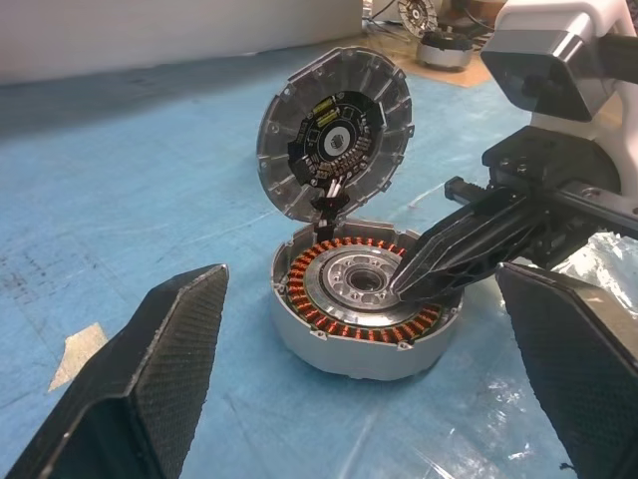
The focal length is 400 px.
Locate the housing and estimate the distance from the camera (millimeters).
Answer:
(363, 303), 176 millimeters

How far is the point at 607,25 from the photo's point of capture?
5.01 inches

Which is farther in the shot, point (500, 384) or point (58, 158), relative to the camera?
point (58, 158)

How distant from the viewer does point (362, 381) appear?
7.06 inches

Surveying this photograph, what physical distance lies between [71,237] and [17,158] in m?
0.154

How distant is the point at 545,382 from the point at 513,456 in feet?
0.327

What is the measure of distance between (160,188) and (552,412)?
29.3 centimetres

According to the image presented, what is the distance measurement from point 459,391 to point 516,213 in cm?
8.5

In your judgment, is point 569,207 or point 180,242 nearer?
point 569,207

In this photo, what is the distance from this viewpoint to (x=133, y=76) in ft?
1.797

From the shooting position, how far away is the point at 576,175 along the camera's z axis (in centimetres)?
15.7

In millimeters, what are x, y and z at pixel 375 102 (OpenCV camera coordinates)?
(26, -66, 186)

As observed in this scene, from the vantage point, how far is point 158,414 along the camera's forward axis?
0.065 meters

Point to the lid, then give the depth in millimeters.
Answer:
(333, 141), 191 millimeters

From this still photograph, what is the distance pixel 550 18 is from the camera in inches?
5.26

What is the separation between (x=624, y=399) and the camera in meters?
0.061

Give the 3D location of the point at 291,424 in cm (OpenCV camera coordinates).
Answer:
(-1.2, 7.5, 15.9)

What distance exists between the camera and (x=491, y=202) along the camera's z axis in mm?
174

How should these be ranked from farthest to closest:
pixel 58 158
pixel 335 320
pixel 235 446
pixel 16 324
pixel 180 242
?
pixel 58 158, pixel 180 242, pixel 16 324, pixel 335 320, pixel 235 446
